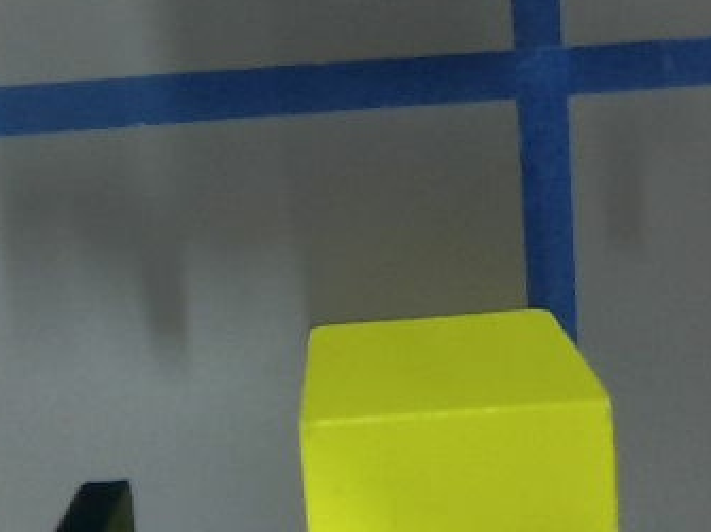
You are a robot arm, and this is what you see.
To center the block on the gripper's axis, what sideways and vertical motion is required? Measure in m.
right by 0.004, then up by 0.012
